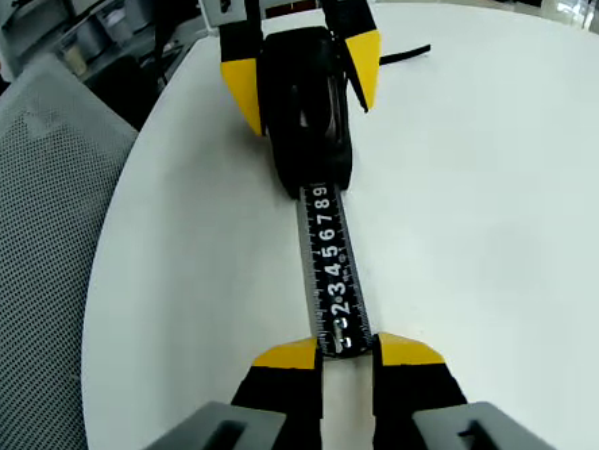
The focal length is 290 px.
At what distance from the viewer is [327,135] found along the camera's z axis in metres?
0.15

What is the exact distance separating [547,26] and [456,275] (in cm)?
63.2

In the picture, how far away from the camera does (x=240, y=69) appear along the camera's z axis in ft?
0.47

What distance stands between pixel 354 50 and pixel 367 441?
200mm

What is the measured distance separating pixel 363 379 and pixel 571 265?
14.1 cm

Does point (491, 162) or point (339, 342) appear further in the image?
point (491, 162)

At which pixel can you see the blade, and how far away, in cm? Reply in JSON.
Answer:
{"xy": [329, 261], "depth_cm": 13.8}

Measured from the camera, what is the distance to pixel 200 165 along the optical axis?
0.713ft

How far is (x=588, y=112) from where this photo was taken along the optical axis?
0.17 metres

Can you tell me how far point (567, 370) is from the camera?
8.5 cm

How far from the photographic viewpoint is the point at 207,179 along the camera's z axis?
0.21m

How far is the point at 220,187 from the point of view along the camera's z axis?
200 mm

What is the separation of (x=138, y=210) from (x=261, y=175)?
0.358 ft

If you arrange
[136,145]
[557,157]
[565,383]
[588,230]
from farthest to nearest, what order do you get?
[136,145] > [557,157] > [588,230] > [565,383]

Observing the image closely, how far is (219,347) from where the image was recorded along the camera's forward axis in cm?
14.0

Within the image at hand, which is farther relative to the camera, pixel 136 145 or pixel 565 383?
pixel 136 145

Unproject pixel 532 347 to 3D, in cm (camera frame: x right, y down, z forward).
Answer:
(11.4, 6.8, 10.0)

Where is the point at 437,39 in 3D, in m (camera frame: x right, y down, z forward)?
(0.168, -0.238, 0.277)
